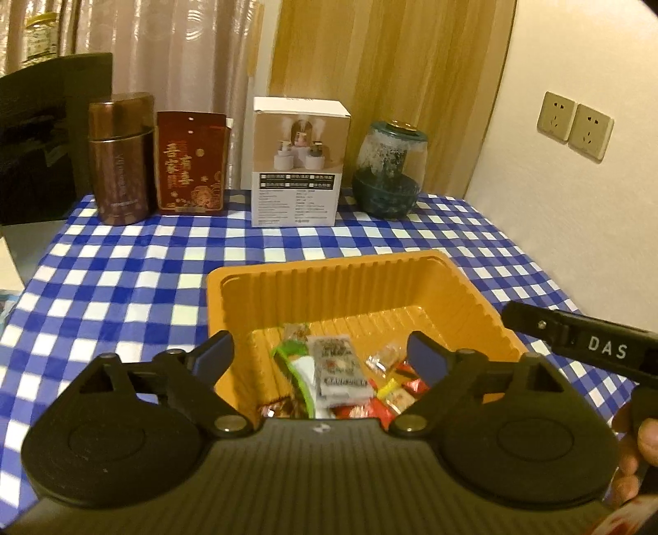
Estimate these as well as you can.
Does the spot at (414, 433) lie beyond 30 millimetres of the camera?
a: No
b: Yes
Answer: b: Yes
What is the depth value of the spot at (283, 165)?
a: 216 millimetres
b: 418 millimetres
Answer: b: 418 millimetres
How far is the spot at (240, 353) from where the picture was taken?
a: 150 millimetres
b: 268 millimetres
Answer: b: 268 millimetres
Estimate depth: the spot at (60, 194).
a: 496 millimetres
b: 232 millimetres
c: 339 millimetres
d: 159 millimetres
Answer: a: 496 millimetres
depth of the spot at (442, 78)
a: 287 millimetres
b: 159 millimetres
c: 931 millimetres
d: 517 millimetres
Answer: d: 517 millimetres
